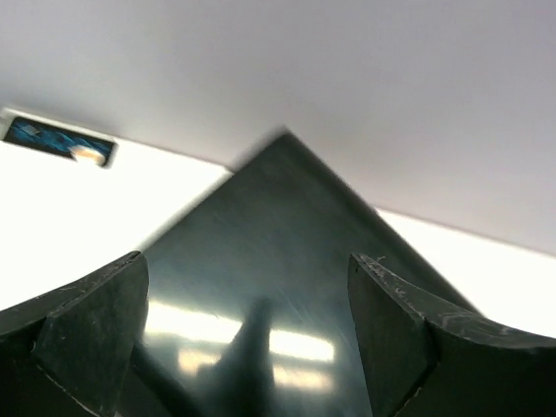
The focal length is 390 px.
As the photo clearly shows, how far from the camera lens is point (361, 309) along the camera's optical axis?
0.420 ft

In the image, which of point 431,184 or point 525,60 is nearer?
point 525,60

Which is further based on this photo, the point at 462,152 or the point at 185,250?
the point at 462,152

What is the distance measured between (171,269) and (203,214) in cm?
3.5

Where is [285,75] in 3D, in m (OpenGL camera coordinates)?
(0.006, 0.104, -0.305)

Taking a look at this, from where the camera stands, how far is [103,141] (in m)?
0.400

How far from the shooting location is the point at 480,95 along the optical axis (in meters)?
0.298

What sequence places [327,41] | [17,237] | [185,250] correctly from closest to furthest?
[185,250]
[327,41]
[17,237]

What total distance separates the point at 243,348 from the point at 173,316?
38mm

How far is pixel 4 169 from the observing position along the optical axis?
360 mm

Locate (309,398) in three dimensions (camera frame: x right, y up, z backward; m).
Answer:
(0.015, -0.094, -0.188)

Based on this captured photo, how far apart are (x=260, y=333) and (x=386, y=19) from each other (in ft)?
0.681

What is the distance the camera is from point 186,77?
321mm

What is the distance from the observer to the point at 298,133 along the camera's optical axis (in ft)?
1.210

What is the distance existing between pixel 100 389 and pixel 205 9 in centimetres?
24.2

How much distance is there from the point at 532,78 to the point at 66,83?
0.377 metres

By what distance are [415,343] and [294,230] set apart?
0.142m

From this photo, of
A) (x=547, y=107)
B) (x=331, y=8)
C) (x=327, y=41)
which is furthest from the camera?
(x=547, y=107)

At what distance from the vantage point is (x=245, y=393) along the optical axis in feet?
0.591

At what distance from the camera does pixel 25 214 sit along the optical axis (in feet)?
1.149

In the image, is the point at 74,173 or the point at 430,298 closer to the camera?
the point at 430,298

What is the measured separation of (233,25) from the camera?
26.9 cm

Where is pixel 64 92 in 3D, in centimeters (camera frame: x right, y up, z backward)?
(-20.1, 11.0, -35.6)
